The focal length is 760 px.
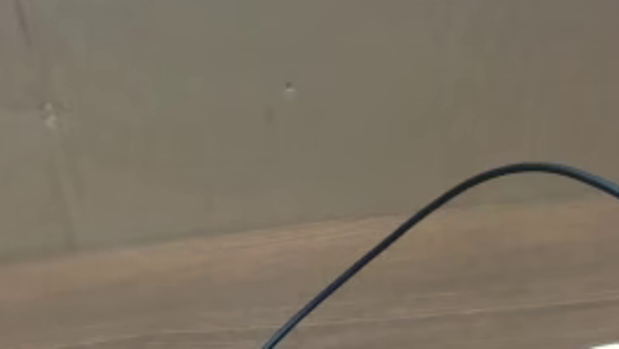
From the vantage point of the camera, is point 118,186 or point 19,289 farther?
point 118,186

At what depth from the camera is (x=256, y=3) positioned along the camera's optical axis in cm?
58.4

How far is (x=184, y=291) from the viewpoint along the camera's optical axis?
0.544 metres

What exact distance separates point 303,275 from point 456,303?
0.115m

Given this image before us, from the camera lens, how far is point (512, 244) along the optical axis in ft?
1.851

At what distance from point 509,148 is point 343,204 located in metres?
0.141

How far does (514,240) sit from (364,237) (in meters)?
0.111

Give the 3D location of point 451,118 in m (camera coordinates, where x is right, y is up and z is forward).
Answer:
(0.111, 0.043, 0.621)

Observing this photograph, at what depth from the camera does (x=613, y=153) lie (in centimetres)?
63.7

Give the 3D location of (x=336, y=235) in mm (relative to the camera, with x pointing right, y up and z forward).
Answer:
(21, -49, 607)

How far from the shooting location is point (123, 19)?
58.2 cm

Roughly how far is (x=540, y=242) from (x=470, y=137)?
0.108m

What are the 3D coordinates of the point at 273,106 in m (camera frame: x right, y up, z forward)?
(-0.030, 0.052, 0.609)

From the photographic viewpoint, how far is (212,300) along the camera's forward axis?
52.5 centimetres

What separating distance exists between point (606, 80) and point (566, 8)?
6.7 cm

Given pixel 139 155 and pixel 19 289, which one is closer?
pixel 19 289

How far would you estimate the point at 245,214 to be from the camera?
63.5 centimetres

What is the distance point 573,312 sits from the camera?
18.57 inches

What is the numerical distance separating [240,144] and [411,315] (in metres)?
0.212

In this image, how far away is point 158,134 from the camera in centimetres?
61.1
